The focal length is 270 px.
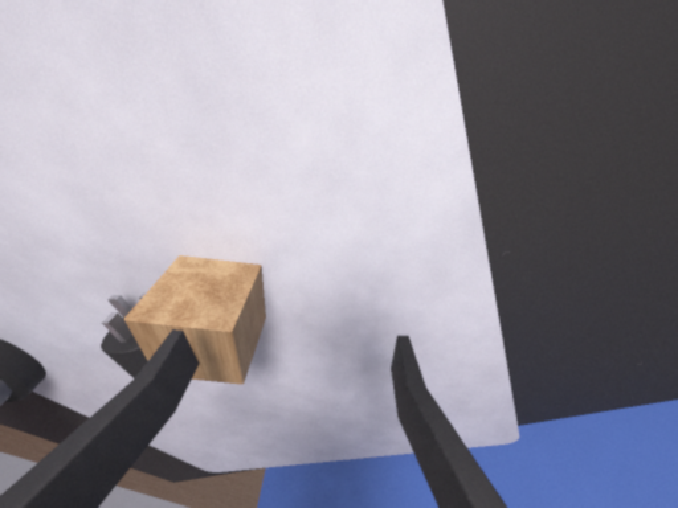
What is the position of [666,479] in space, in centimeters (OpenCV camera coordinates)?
(40.4, 27.8, 33.2)

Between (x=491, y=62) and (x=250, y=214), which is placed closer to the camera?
(x=491, y=62)

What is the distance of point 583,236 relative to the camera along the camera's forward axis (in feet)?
0.454

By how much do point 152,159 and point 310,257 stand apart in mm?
88

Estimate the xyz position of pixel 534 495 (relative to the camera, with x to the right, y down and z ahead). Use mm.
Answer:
(277, 343, 382)

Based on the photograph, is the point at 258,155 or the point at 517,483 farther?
the point at 517,483

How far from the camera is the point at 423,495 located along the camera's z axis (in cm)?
44.8

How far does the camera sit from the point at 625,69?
0.097 meters

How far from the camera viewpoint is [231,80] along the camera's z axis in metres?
0.104

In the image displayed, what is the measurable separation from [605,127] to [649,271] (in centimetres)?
9.8

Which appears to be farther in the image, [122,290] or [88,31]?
[122,290]

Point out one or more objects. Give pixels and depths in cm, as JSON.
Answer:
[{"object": "cube", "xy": [205, 314], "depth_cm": 12.6}]

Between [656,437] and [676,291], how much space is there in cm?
37.6

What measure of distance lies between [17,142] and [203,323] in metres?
0.118

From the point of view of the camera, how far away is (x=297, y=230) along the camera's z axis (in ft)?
0.470

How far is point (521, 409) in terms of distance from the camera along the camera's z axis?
0.251 metres

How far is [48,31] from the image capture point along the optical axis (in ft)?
0.320

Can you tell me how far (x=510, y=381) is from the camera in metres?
0.223
